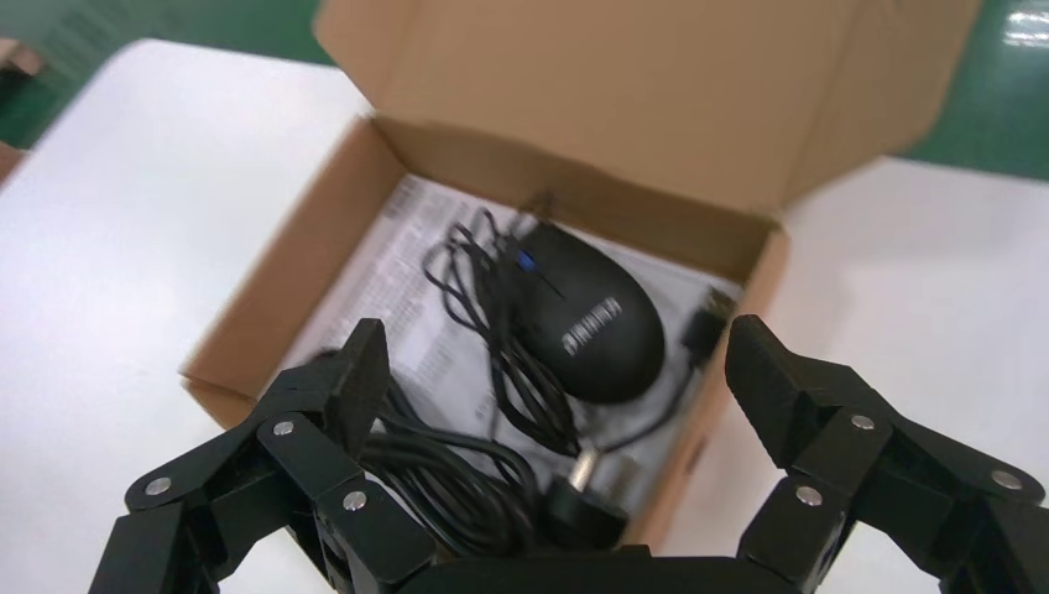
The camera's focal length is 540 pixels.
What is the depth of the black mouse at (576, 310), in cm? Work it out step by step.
Real span ≈ 9.1 cm
Edges: (516, 249), (649, 385)
Apparent span = √((649 − 516)² + (385 − 249)²) = 190 px
Depth = focal length × real span / apparent span = 540 × 9.1 / 190 = 25.9 cm
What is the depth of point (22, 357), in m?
0.442
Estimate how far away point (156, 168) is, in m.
0.468
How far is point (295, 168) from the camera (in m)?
0.404
